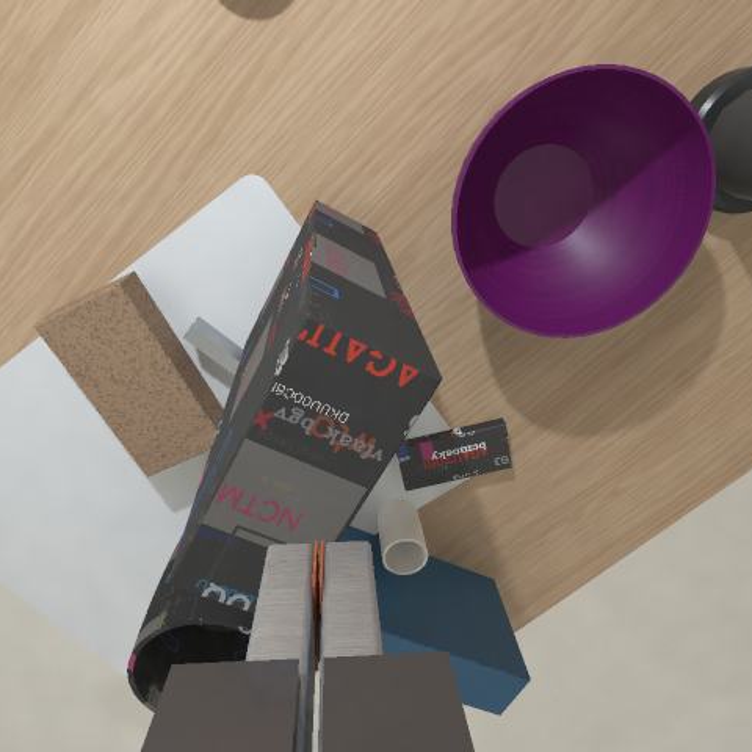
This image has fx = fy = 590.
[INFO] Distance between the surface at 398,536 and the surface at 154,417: 0.20 m
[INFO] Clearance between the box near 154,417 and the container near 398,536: 0.15 m
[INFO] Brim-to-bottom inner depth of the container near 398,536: 0.05 m
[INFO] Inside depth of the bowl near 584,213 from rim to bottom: 0.07 m
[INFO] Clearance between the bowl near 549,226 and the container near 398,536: 0.19 m
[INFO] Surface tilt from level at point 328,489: 0°
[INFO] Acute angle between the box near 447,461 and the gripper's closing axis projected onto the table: 12°
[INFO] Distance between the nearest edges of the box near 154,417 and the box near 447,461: 0.13 m
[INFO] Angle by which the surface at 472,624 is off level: 90°
